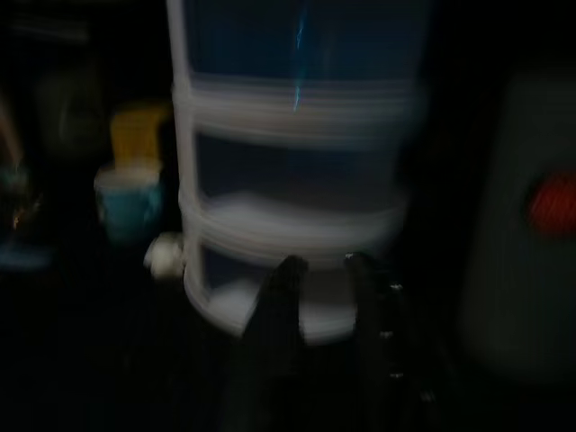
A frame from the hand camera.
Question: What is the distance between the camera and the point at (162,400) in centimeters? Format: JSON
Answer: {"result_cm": 27.8}

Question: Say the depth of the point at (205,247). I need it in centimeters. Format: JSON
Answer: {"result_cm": 33.7}

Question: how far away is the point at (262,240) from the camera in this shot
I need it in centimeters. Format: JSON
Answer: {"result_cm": 30.4}

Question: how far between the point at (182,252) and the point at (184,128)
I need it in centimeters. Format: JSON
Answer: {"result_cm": 18.0}

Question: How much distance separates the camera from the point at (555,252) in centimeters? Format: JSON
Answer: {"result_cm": 27.4}

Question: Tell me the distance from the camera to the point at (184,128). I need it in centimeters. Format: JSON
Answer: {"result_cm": 29.9}

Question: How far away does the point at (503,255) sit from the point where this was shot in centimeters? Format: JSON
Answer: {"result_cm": 31.0}

